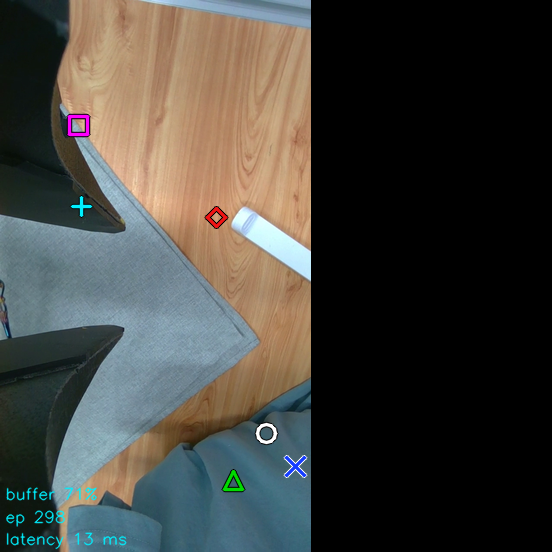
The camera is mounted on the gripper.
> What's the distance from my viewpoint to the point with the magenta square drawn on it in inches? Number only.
12.7
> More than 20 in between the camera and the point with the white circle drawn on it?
Nope
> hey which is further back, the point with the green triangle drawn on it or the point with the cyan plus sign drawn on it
point with the green triangle drawn on it
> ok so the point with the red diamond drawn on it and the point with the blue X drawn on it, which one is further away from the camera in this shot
point with the red diamond drawn on it
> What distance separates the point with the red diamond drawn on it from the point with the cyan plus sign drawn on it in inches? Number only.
11.0
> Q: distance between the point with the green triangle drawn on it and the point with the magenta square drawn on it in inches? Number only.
16.8
